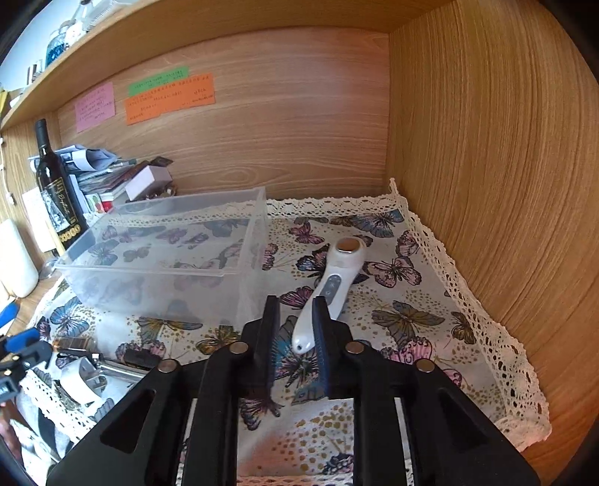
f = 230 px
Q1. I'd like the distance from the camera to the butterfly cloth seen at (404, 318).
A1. About 19 centimetres.

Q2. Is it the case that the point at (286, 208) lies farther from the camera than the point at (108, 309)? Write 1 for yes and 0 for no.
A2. 1

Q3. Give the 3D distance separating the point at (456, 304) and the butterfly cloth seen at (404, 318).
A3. About 7 centimetres.

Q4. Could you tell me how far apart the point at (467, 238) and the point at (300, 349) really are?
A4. About 20 centimetres.

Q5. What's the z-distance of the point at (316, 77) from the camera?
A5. About 32 centimetres.

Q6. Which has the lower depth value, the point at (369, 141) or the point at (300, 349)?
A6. The point at (300, 349).

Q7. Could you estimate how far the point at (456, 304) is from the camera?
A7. About 20 centimetres.

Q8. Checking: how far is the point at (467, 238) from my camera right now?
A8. About 19 centimetres.

